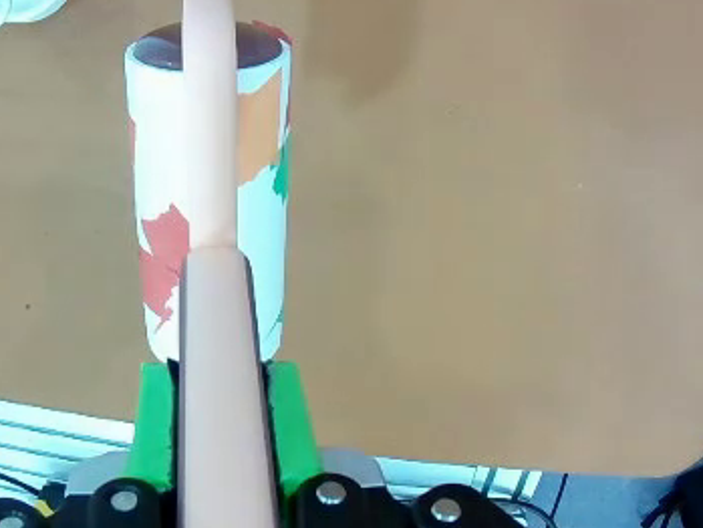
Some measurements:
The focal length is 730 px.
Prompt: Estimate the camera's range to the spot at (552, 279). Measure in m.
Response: Looks like 0.394 m.

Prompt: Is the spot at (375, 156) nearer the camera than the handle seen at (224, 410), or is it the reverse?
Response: The handle seen at (224, 410) is closest.

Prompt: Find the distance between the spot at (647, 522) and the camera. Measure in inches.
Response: 66.3 in from the camera.

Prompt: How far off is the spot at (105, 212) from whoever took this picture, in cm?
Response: 38.3 cm.

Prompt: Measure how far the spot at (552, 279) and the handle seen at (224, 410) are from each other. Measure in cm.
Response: Roughly 30.3 cm.

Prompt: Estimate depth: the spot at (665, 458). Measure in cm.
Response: Around 45.5 cm.

